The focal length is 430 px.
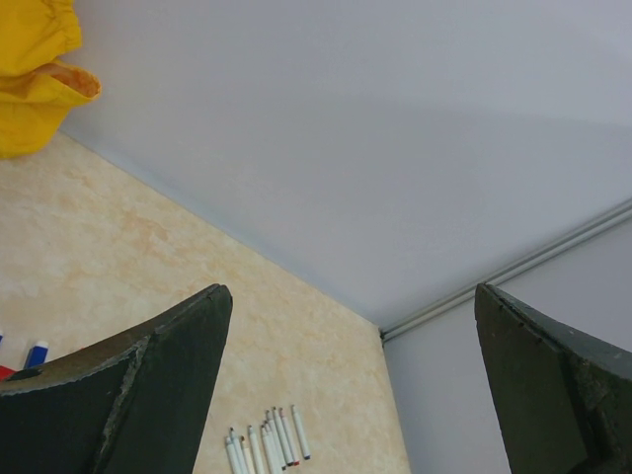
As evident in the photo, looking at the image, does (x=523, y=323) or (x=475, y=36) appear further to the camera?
(x=475, y=36)

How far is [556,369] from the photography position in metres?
0.085

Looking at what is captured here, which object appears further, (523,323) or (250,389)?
(250,389)

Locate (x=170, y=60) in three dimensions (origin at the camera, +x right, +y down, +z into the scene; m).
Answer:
(-0.195, -0.238, 0.590)

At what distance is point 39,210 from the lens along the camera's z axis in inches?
21.21

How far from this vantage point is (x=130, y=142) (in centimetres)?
67.3

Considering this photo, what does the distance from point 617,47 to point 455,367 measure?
725mm

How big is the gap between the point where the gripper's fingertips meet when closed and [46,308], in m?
0.457

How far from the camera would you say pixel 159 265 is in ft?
2.105

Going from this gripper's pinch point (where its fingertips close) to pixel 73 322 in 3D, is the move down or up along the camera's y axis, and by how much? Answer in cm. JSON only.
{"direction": "down", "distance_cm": 7.7}

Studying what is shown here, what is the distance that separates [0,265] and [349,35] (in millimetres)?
499

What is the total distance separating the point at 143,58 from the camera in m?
0.584

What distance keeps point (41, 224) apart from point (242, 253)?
1.134ft

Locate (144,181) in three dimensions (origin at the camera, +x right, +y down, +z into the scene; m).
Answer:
(-0.275, -0.090, 0.711)

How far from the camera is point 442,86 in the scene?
652 mm

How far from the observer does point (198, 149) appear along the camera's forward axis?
693 mm

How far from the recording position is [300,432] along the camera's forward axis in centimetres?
68.4

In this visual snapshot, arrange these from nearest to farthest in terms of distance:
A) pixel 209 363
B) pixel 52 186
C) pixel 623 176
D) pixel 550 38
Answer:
pixel 209 363
pixel 52 186
pixel 550 38
pixel 623 176

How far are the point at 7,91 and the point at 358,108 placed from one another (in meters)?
0.442

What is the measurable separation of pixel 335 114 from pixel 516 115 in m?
0.314

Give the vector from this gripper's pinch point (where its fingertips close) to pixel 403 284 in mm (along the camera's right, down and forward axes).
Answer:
(200, 96, 869)

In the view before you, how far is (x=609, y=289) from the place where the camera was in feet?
2.765

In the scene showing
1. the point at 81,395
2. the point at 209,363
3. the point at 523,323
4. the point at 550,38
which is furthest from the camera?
the point at 550,38

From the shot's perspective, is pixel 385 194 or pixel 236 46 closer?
pixel 236 46

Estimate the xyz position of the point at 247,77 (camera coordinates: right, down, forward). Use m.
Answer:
(-0.096, -0.227, 0.615)

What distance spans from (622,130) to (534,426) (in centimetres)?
86.7

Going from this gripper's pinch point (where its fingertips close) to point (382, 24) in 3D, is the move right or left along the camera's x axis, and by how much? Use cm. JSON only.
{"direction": "right", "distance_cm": 7.9}
